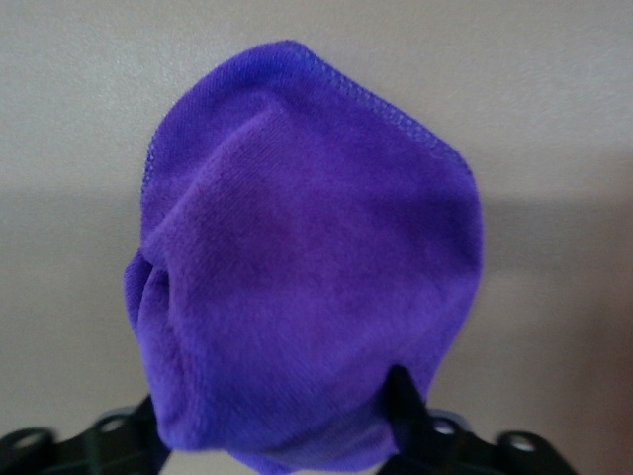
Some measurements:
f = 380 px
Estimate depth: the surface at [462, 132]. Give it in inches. Maybe 6.0 in.
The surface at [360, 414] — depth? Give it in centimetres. About 13.1 cm.
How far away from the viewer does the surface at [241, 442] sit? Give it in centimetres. 10.9 cm.
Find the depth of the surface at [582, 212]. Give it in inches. Maybe 6.1 in.
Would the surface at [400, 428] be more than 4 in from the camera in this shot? yes
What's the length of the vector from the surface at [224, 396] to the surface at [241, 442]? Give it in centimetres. 1.7 cm
